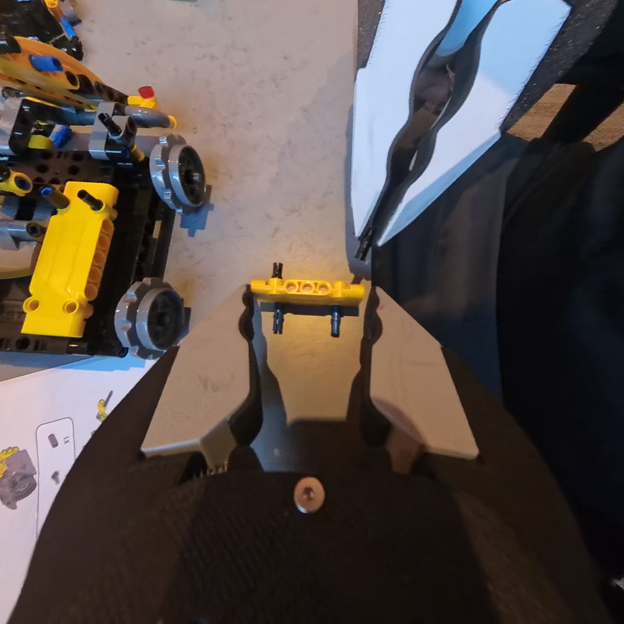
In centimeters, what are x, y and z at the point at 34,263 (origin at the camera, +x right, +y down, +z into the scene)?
(-12.2, -2.1, 11.6)

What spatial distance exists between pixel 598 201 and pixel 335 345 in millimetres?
195

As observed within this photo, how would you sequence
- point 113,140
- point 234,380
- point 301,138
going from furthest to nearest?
point 301,138, point 113,140, point 234,380

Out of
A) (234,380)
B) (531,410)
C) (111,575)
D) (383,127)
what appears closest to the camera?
(111,575)

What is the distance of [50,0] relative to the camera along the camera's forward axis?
190 mm

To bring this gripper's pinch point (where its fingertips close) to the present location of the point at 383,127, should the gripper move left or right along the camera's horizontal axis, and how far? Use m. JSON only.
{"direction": "right", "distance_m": 0.030}

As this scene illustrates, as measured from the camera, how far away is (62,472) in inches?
5.23

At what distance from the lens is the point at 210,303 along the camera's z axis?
0.15 metres

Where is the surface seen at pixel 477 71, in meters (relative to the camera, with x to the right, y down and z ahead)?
(0.063, -0.091, 0.100)

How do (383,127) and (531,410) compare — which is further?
(531,410)

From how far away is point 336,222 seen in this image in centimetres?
16.3

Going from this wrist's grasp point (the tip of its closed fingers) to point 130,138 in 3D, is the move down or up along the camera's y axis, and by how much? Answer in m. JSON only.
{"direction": "up", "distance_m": 0.075}

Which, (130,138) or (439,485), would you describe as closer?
(439,485)

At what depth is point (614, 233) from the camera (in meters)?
0.15

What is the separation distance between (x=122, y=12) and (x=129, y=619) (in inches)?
13.18

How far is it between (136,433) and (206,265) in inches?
4.40

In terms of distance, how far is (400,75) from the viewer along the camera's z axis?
0.331 ft

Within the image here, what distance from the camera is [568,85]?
3.278 ft

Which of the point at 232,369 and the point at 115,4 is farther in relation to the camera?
the point at 115,4

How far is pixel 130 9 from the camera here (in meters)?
0.20

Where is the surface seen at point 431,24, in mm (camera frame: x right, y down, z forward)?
(44, -105, 95)

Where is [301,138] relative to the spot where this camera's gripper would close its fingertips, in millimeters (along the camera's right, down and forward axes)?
(-7, -101, 23)

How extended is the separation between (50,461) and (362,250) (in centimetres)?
19.2

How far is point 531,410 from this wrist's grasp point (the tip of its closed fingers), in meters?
0.19

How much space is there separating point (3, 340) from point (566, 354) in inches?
12.16

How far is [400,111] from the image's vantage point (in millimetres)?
104

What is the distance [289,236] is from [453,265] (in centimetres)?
16.2
